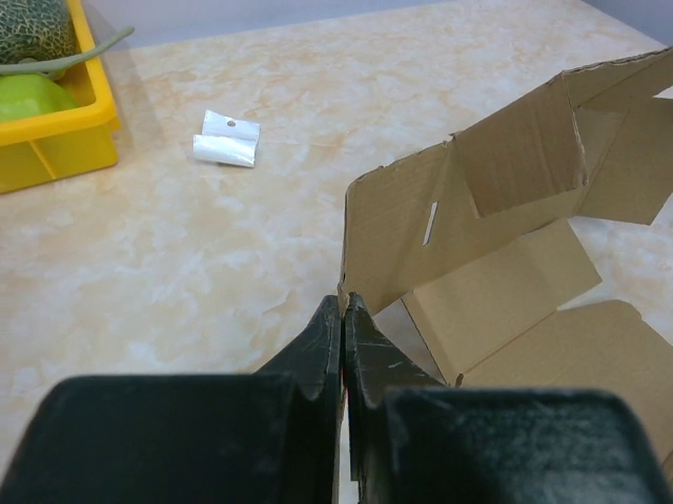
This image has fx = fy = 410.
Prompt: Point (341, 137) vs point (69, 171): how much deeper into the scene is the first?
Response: 2.5 inches

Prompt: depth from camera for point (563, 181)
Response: 5.7 inches

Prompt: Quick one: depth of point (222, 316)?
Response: 10.8 inches

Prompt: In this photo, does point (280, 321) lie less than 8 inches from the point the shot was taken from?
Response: no

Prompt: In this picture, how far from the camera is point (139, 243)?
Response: 12.1 inches

